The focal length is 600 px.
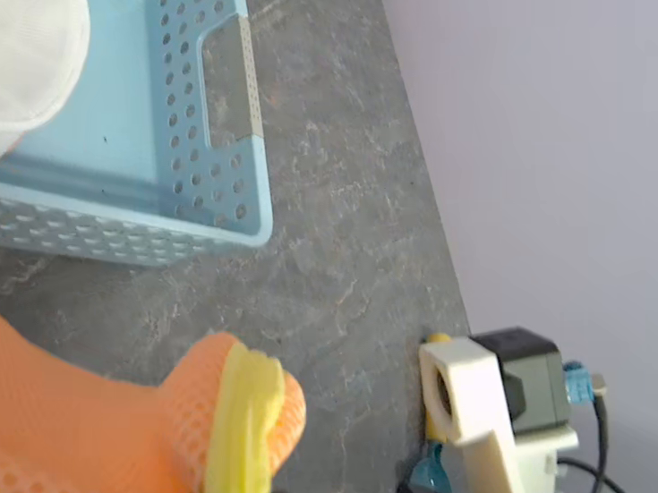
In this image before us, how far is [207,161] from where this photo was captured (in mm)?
359

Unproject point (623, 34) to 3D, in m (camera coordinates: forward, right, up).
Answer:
(0.705, 0.312, 0.220)

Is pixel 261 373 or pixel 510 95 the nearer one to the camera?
pixel 261 373

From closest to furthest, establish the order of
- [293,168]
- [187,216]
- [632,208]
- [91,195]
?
[91,195] < [187,216] < [293,168] < [632,208]

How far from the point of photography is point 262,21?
552 millimetres

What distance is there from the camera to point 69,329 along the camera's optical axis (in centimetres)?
30.8

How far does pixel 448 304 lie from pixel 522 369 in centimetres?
48.9

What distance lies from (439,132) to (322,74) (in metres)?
0.24

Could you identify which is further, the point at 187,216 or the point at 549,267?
the point at 549,267

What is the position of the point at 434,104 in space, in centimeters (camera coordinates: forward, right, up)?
(80.8, 13.2, 17.6)

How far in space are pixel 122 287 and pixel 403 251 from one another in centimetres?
37.8

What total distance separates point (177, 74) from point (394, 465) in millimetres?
349

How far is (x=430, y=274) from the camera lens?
0.70 m

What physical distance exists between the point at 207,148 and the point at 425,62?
52.9 centimetres

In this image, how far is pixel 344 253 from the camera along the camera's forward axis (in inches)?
22.20

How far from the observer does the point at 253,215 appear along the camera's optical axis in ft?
1.10

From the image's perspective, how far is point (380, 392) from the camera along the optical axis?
0.55 m

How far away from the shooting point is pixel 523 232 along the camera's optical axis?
0.75 meters

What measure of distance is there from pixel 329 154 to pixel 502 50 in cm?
30.9

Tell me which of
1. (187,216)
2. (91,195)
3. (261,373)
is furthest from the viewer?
(187,216)

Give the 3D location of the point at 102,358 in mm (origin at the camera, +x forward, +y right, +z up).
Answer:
(321, -125, -57)

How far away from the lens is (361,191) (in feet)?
2.04

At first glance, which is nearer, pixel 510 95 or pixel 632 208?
pixel 632 208
